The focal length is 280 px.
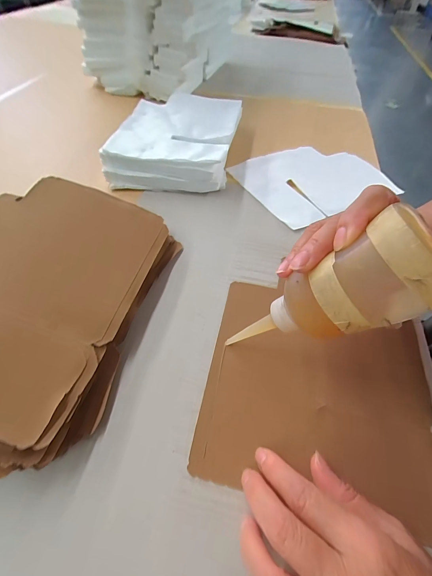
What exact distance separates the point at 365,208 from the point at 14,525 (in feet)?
1.033

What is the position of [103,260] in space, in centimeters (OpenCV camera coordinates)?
(-11.7, -2.8, 29.4)

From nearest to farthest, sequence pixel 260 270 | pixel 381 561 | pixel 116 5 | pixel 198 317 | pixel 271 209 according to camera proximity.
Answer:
pixel 381 561
pixel 198 317
pixel 260 270
pixel 271 209
pixel 116 5

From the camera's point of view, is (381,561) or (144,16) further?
(144,16)

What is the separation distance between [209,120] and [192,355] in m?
0.404

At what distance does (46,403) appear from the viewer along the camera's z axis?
0.668 feet

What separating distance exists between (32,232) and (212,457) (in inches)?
10.72

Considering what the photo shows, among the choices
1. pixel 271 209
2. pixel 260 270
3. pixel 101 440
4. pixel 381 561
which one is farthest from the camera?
pixel 271 209

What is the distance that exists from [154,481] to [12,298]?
18.8 cm

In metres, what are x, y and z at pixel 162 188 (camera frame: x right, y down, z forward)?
(-0.081, -0.150, 0.422)

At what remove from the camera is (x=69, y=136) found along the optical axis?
0.699 meters

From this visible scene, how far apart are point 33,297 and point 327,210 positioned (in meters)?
0.379

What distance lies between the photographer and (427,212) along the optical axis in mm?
275

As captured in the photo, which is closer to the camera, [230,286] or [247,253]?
[230,286]

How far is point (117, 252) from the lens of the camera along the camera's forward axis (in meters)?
0.307

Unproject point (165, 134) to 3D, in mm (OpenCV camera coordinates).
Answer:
(-78, -238, 438)

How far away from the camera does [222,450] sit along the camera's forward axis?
22.3cm

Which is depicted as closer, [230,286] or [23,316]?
[23,316]

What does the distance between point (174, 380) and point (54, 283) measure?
142 mm

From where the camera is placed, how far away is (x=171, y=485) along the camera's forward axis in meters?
0.208

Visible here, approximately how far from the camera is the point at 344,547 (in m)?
0.154

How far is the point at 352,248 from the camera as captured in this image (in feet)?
0.582

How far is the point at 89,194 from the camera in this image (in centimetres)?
33.3
